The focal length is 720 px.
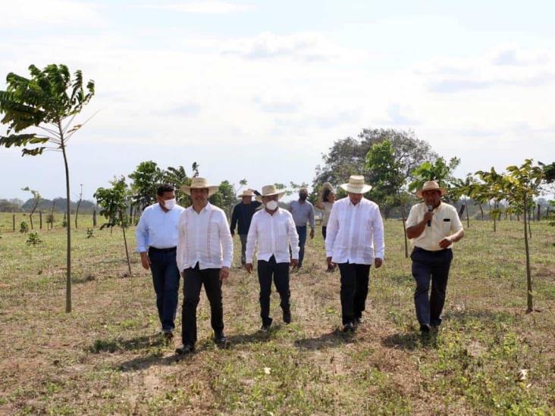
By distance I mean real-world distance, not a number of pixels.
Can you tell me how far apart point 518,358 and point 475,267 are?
11278 mm

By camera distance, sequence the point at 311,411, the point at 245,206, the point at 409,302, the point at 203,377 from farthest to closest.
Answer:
1. the point at 245,206
2. the point at 409,302
3. the point at 203,377
4. the point at 311,411

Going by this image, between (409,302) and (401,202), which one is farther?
(401,202)

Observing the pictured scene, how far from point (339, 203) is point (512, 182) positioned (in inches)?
143

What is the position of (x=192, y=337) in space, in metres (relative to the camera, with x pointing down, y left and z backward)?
(1.58, 1.04, -8.77)

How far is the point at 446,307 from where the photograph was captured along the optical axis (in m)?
12.4

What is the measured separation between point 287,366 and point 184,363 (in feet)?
4.00

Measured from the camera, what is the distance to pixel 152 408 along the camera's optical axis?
639cm

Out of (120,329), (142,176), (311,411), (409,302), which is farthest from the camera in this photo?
(142,176)

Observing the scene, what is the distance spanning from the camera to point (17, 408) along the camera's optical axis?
661 centimetres

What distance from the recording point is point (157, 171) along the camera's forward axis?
861 inches

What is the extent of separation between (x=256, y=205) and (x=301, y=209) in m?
1.37

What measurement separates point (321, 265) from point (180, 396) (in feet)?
41.8

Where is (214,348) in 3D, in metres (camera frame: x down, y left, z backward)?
(1.72, 0.78, -8.80)

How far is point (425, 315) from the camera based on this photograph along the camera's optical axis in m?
9.44

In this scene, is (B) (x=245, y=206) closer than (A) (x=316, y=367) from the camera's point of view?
No

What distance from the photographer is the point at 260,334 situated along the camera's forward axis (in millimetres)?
9695

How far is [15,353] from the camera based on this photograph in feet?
29.5

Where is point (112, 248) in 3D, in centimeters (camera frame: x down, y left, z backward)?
(167, 686, -2989)

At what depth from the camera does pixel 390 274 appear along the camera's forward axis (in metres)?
16.9

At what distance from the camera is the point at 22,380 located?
7578mm

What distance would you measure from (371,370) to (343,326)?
2424 millimetres

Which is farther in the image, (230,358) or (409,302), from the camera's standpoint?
(409,302)
